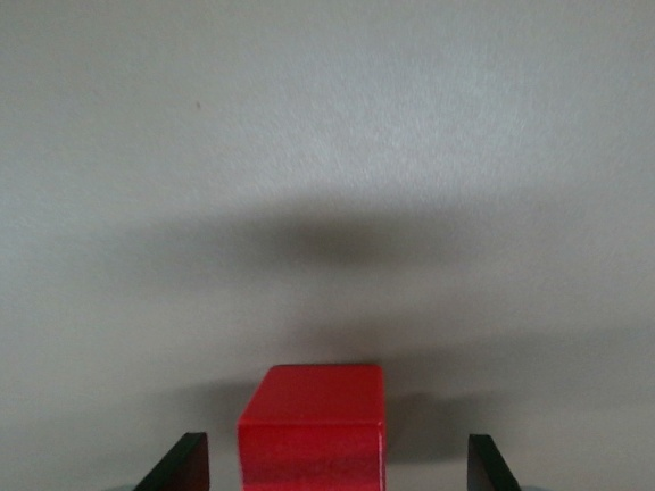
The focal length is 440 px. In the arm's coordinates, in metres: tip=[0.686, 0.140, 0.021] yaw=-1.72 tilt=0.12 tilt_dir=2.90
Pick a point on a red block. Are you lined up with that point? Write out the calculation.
Red block: at (313, 460)
Spot straight below the gripper: (339, 444)
Offset right in the image ≈ -0.006 m
Offset up in the image ≈ 0.008 m (measured in the arm's xy plane; from this camera angle, the point appears below the landing spot)
Image right, in the arm's axes = (cos(yaw), sin(yaw)) = (cos(-1.72), sin(-1.72)) = (-0.149, -0.989)
Image up, in the arm's axes = (-sin(yaw), cos(yaw)) = (0.989, -0.149)
Move = offset right × image right + offset up × image up = -0.006 × (-0.149, -0.989) + 0.008 × (0.989, -0.149) = (0.009, 0.005) m
Goal = tip + move = (0.686, 0.140) + (0.009, 0.005) = (0.695, 0.145) m
Length of the move = √(0.009² + 0.005²) = 0.010 m
Lined up (within 0.02 m)? 0.010 < 0.02, so yes
